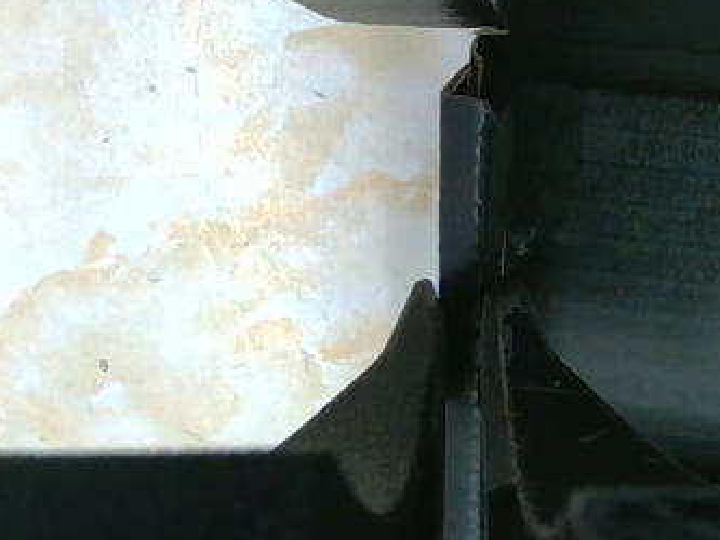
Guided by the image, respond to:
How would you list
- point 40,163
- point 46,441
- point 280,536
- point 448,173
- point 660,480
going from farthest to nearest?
point 46,441, point 40,163, point 448,173, point 660,480, point 280,536

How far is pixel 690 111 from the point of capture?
141mm

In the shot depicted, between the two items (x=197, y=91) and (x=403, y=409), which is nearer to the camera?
(x=403, y=409)

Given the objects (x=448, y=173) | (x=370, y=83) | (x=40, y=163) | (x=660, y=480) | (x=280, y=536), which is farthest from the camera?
(x=40, y=163)

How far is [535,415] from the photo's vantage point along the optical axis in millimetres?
92

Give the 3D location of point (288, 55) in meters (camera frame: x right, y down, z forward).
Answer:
(-0.012, -0.036, 0.158)

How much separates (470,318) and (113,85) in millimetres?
81

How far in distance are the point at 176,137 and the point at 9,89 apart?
0.03 meters

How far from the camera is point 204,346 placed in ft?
0.61

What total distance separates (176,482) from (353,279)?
137mm

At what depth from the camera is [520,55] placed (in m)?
0.14

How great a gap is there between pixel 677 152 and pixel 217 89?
79 mm

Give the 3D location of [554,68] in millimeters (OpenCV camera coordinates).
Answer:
(30, -31, 139)

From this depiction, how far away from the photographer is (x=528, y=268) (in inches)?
6.30

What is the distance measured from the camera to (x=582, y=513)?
0.118 ft

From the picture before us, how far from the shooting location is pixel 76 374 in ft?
0.65

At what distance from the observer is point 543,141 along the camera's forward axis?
150mm

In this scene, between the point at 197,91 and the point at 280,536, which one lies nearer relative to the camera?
the point at 280,536

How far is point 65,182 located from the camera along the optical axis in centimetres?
17.9

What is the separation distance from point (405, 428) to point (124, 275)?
0.11 metres

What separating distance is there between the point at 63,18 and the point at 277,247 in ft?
0.18

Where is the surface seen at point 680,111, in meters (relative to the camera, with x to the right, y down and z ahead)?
(0.051, -0.025, 0.141)

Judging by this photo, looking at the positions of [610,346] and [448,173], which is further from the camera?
[610,346]
